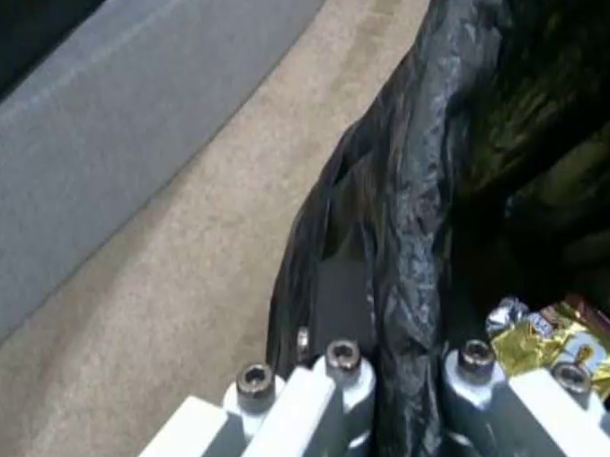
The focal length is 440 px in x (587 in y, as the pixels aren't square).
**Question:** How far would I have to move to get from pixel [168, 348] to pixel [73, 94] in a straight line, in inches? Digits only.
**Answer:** 8.2

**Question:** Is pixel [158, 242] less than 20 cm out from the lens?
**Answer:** No.

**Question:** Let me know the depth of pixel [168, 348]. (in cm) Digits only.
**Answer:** 47.7

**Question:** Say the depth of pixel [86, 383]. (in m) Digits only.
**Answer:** 0.457

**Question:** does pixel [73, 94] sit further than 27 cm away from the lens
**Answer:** Yes.

